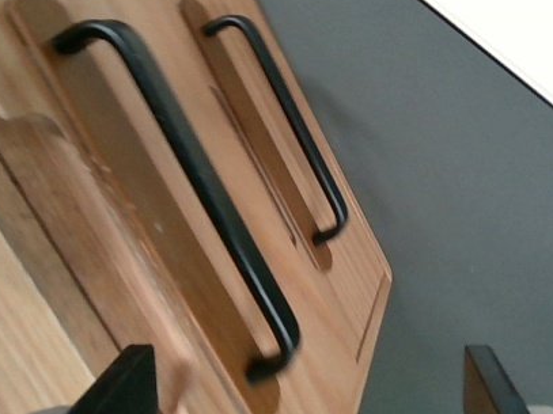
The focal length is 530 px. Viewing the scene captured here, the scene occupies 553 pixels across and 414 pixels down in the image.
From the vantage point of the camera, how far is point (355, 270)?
428 mm

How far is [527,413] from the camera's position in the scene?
10.2 centimetres

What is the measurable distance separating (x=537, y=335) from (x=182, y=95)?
0.403 m

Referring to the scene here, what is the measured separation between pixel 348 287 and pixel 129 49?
26.1 cm

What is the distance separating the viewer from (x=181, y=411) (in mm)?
209

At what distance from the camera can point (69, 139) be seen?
0.207 meters

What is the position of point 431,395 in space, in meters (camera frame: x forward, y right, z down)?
(0.550, 0.165, 0.200)

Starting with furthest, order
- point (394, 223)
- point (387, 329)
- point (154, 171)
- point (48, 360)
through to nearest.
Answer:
point (387, 329) > point (394, 223) > point (154, 171) > point (48, 360)

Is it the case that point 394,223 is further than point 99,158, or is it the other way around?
point 394,223

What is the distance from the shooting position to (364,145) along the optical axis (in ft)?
1.558

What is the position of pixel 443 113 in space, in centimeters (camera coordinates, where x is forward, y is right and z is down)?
(43.9, 14.5, -8.2)

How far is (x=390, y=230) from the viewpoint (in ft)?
1.631

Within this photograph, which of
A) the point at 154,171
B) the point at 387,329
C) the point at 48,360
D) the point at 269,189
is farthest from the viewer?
the point at 387,329

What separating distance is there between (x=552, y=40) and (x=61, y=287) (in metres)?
0.387

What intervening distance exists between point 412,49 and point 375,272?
0.651 feet

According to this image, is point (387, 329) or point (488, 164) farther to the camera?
point (387, 329)

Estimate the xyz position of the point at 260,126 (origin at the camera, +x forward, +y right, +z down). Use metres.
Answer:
(0.364, -0.011, -0.056)

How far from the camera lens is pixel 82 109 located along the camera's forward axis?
21.1 centimetres

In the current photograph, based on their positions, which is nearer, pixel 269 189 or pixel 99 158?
pixel 99 158

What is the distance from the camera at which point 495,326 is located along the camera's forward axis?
49.6 cm

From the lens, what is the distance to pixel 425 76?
433 millimetres

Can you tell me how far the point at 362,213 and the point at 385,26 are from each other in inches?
6.89

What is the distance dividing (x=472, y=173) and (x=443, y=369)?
0.216 m
